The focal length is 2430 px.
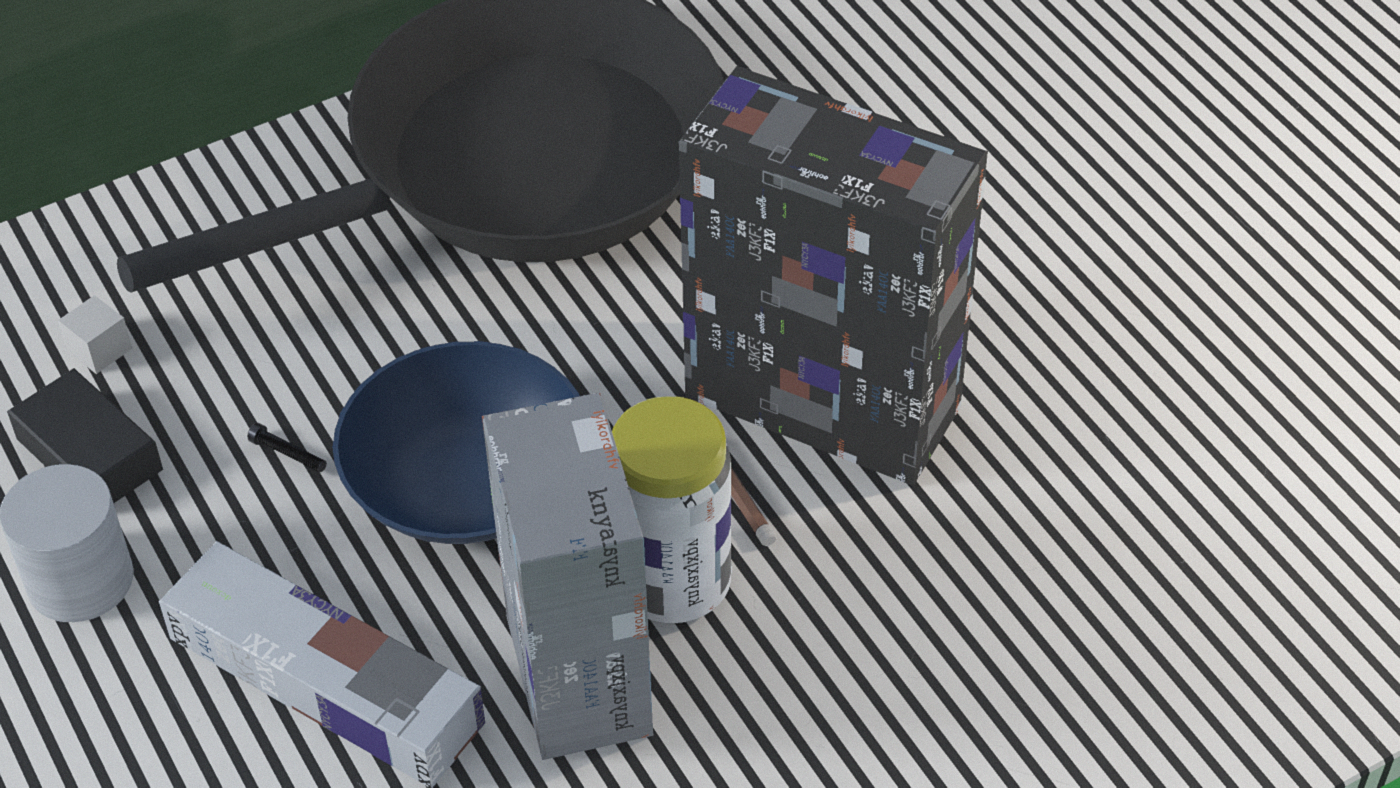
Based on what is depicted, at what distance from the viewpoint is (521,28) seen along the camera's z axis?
1622 mm

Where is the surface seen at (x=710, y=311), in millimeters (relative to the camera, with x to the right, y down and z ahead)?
(6, -46, 1366)

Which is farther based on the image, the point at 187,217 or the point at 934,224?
the point at 187,217

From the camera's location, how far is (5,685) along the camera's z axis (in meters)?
1.31

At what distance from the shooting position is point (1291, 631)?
4.335 feet

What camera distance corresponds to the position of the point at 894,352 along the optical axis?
1.31 m

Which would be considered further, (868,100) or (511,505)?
(868,100)

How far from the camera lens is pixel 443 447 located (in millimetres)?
1408

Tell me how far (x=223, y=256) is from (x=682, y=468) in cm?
35.9

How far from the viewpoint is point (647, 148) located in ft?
5.15

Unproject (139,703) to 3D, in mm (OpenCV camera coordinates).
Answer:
(-300, 165, 1300)

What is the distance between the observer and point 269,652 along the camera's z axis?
1276mm

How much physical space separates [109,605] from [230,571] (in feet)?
0.26

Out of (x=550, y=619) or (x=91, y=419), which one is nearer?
(x=550, y=619)

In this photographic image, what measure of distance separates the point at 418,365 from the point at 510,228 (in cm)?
15.0

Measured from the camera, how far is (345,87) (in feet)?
6.27

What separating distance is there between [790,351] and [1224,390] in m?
0.27
